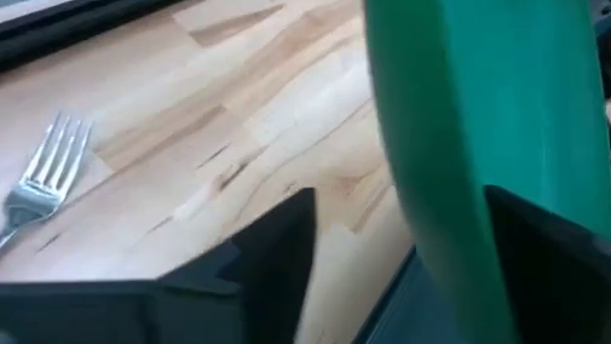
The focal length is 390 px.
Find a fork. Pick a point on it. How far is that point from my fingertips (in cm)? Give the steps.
Where the fingertips would meet: pixel (397, 204), depth ≈ 11.0 cm
Fork: pixel (44, 187), depth ≈ 23.1 cm
Ahead = object depth - fingertip depth = 23.1 - 11.0 = 12.1 cm
Right of the fingertips ≈ -19.9 cm
Down from the fingertips ≈ 1.1 cm
Distance = √(ahead² + right² + down²) = √(12.1² + (-19.9)² + 1.1²) = 23.3 cm
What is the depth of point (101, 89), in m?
0.272
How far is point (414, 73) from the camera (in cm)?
8.7
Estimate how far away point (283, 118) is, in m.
0.333
